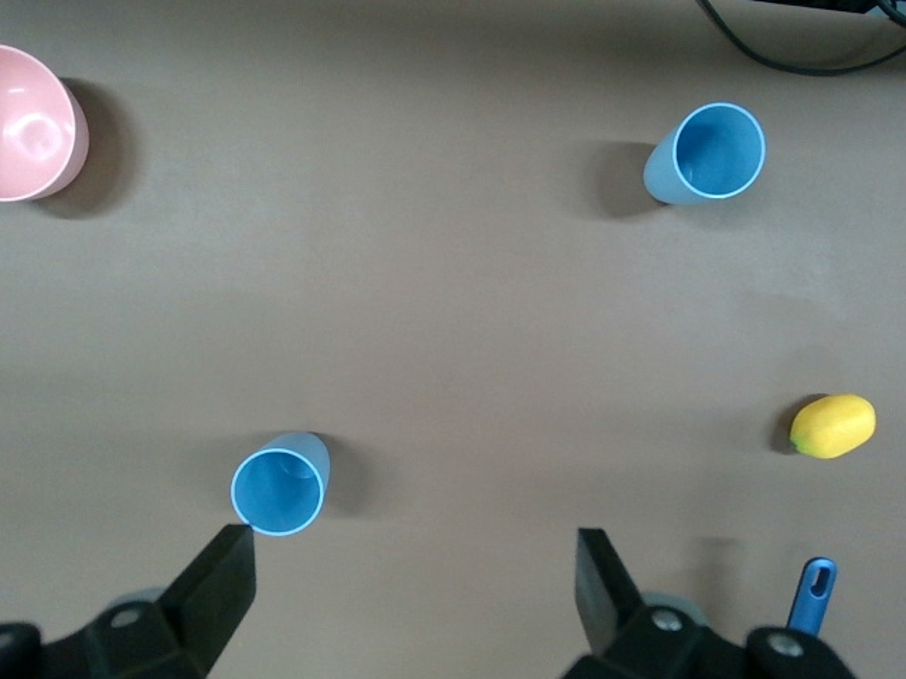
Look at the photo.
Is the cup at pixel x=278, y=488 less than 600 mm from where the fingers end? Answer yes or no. Yes.
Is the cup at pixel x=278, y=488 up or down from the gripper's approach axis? Down.
